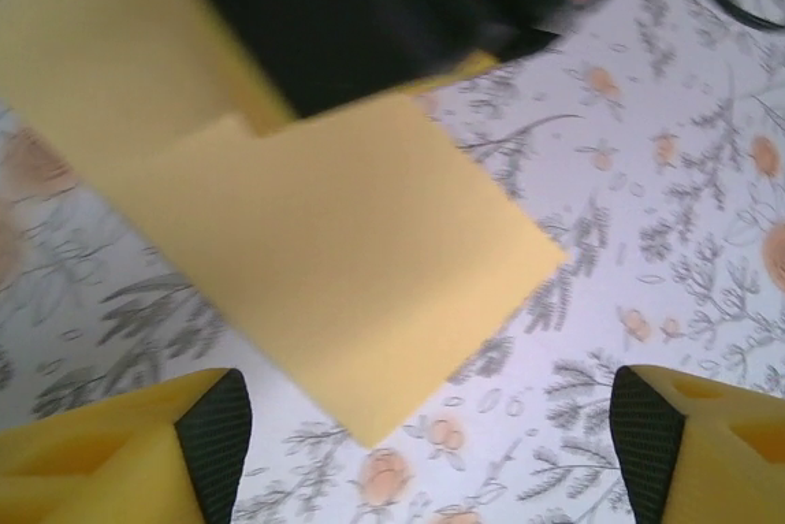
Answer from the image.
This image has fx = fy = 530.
Question: Estimate the left/right move needed to align the gripper with the yellow paper at (346, 237). Answer in inches.
Answer: left 1.1

Question: Please estimate how far the yellow paper at (346, 237) lies ahead of the gripper tips along its pointing axis. Answer in inches. Number only.
Answer: 3.8

